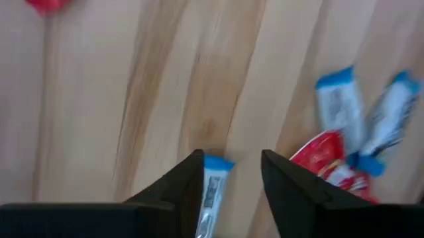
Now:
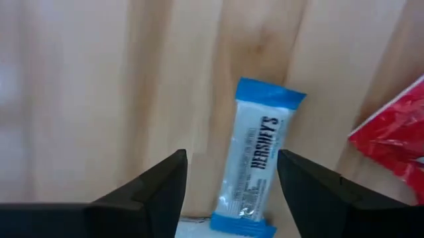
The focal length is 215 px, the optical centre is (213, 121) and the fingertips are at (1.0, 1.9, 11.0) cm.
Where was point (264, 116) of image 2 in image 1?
[212, 176]
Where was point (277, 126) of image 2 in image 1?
[219, 182]
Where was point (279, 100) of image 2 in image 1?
[220, 167]
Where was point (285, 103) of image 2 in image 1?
[223, 168]
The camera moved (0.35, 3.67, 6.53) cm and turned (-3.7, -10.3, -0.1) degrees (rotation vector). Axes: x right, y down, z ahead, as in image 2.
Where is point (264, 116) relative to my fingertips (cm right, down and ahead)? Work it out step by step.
Same point in image 1: (212, 176)
Lens distortion: small
With the camera's turn undone = (212, 176) rotated by (3.7, 10.3, 0.1) degrees = (251, 162)
Shift in y = 162 - 116 = 46 px
Pixels from centre = 162 - 121 = 41 px
Depth = (focal length * move down - pixels from centre * move ahead) / shift = (215 * 3.67 - 41 * 6.53) / 46 = (789.05 - 267.73) / 46 = 521.32 / 46 = 11.3 cm
Right of the camera = (x - centre x) * depth / focal length = (264 - 213) * 11.3 / 215 = 2.7 cm
Down from the camera = (y - centre y) * depth / focal length = (116 - 121) * 11.3 / 215 = -0.3 cm
Offset = (right, down, depth) - fingertips = (2.7, -0.3, 11.3) - (1.0, 1.9, 11.0) = (1.7, -2.2, 0.3) cm
Between the fingers? no
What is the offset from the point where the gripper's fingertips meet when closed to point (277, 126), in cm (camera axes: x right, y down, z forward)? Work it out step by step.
Same point in image 1: (219, 182)
Lens distortion: small
With the camera's turn undone = (219, 182) rotated by (3.7, 10.3, 0.1) degrees = (258, 168)
Shift in y = 168 - 126 = 42 px
Pixels from centre = 168 - 121 = 47 px
Depth = (focal length * move down - pixels from centre * move ahead) / shift = (215 * 3.67 - 47 * 6.53) / 42 = (789.05 - 306.91) / 42 = 482.14 / 42 = 11.5 cm
Right of the camera = (x - centre x) * depth / focal length = (277 - 213) * 11.5 / 215 = 3.4 cm
Down from the camera = (y - centre y) * depth / focal length = (126 - 121) * 11.5 / 215 = 0.3 cm
Offset = (right, down, depth) - fingertips = (3.4, 0.3, 11.5) - (1.0, 1.9, 11.0) = (2.4, -1.6, 0.5) cm
Between the fingers? maybe
